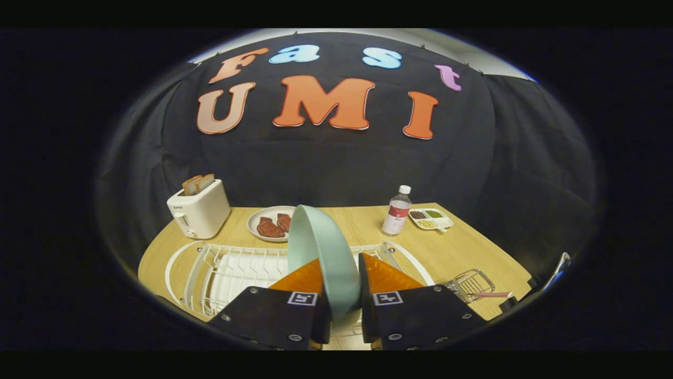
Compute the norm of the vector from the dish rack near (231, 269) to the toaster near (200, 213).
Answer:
Approximately 18.8 centimeters.
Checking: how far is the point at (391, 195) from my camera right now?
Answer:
Approximately 70.8 centimeters.
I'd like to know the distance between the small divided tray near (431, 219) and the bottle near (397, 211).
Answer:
Approximately 22.2 centimeters.
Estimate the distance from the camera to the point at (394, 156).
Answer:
Approximately 63.4 centimeters.
